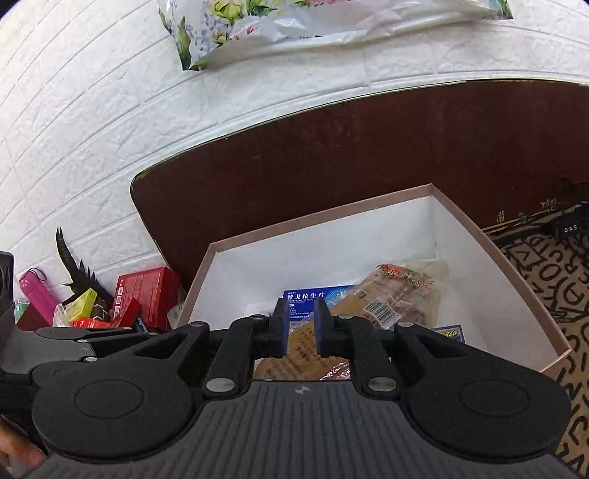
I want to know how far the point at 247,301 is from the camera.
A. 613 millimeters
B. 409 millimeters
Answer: B. 409 millimeters
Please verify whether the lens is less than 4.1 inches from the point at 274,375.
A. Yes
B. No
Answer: B. No
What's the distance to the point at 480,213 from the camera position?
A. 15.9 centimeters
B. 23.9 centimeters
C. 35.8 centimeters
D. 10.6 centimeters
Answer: C. 35.8 centimeters
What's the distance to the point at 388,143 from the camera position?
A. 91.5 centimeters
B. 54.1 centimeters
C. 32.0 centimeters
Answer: C. 32.0 centimeters
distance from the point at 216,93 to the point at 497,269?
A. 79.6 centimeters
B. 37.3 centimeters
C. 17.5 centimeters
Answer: B. 37.3 centimeters
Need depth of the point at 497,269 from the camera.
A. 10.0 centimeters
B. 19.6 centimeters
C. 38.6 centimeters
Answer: B. 19.6 centimeters
